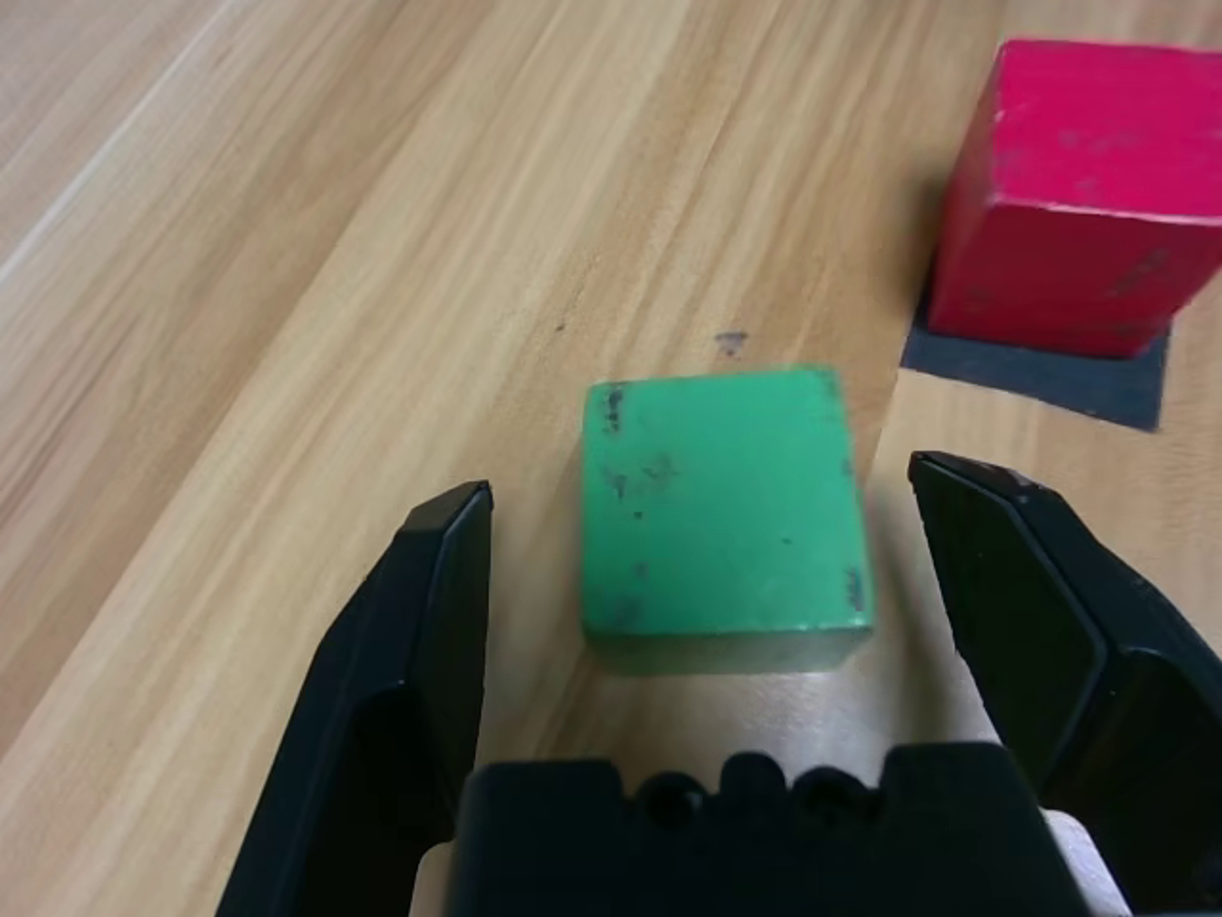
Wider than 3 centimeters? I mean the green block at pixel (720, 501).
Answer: Yes
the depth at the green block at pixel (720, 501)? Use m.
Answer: Estimated at 0.115 meters.
